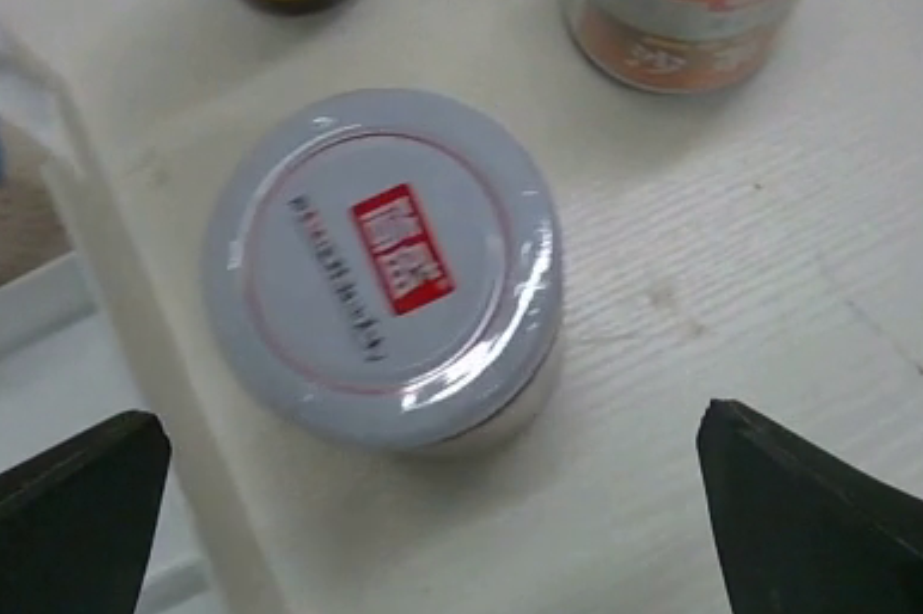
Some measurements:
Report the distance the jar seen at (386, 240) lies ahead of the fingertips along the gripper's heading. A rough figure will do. 3 cm
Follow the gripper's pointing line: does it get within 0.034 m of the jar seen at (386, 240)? Yes
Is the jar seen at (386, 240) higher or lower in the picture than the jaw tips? Higher
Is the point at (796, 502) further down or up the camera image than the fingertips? Down
